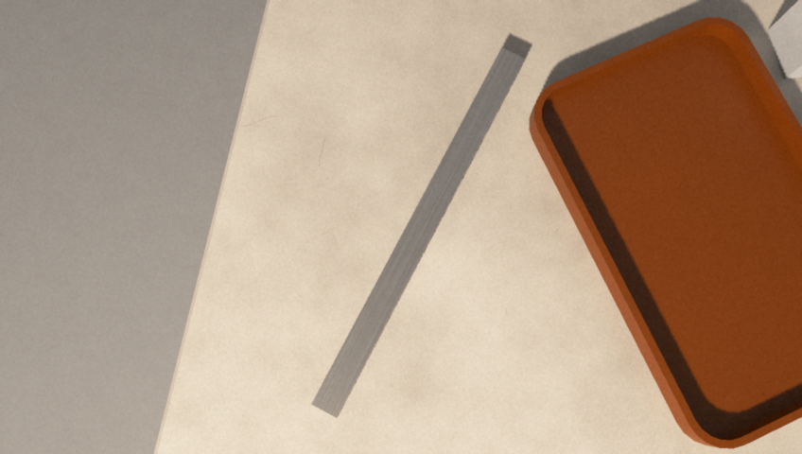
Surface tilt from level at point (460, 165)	0°
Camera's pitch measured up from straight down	12°
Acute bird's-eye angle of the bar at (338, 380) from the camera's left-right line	62°
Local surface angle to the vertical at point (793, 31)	0°
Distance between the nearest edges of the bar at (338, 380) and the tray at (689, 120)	13 millimetres
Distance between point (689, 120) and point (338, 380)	198 millimetres
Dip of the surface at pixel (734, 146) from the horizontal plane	0°
